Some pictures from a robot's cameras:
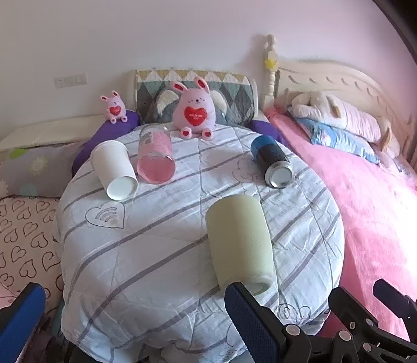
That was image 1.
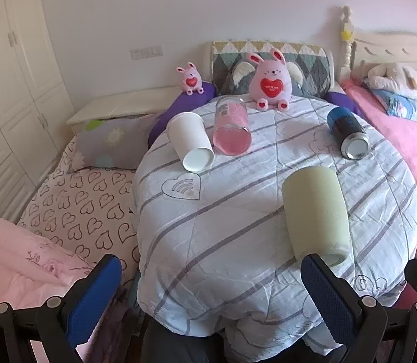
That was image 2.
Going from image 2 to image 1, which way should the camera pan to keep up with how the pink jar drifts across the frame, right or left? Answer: left
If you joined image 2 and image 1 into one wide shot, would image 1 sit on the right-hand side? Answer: yes
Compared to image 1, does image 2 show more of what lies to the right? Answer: no
